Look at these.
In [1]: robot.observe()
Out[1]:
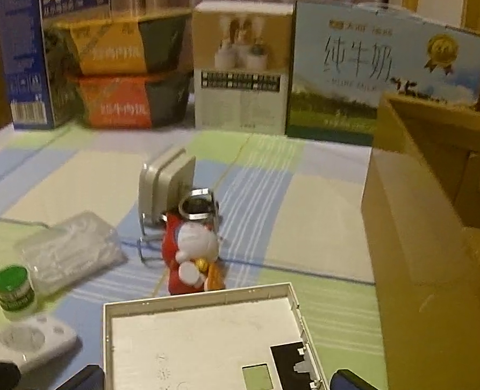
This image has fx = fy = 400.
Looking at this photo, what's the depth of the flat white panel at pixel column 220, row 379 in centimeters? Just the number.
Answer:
13.3
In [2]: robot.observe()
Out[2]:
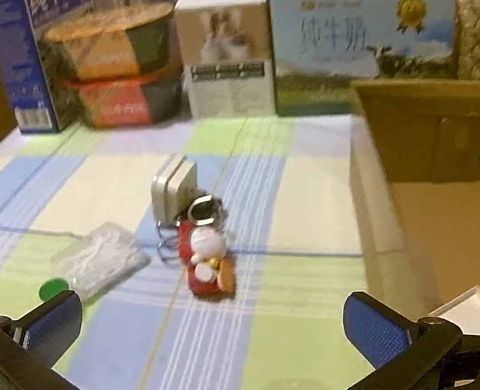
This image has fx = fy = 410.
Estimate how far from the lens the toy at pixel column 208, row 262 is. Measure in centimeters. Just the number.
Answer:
37.2
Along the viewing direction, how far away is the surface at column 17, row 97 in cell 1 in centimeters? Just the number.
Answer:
58.5
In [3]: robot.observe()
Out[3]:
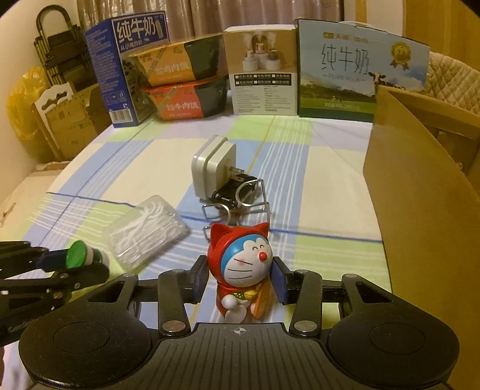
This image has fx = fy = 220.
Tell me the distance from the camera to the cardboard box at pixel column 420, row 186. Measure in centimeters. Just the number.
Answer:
12.8
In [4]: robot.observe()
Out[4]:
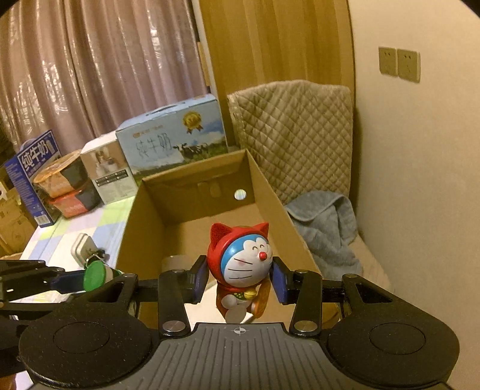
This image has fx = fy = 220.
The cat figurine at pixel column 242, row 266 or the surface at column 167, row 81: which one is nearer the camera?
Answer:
cat figurine at pixel column 242, row 266
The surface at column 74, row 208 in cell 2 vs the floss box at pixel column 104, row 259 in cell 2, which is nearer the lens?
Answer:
floss box at pixel column 104, row 259 in cell 2
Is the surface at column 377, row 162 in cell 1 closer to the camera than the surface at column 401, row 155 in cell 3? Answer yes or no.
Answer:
No
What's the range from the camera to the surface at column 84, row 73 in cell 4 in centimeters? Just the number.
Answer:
103.4
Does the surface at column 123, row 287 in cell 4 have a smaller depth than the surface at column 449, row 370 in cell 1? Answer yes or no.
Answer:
Yes
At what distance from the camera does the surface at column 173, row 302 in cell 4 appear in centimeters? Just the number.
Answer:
7.1
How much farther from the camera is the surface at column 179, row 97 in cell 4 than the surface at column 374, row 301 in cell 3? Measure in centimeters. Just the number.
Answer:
126.0
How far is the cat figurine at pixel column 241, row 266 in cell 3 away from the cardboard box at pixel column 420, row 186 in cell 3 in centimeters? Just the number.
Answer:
14.3
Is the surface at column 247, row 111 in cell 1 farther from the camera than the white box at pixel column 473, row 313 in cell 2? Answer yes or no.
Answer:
Yes
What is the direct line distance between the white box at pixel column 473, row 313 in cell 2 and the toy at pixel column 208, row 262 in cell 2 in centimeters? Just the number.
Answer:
23.5
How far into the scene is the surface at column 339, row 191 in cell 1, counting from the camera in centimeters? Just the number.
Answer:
45.2
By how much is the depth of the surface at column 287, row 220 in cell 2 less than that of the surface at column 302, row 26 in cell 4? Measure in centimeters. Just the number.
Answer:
7.1
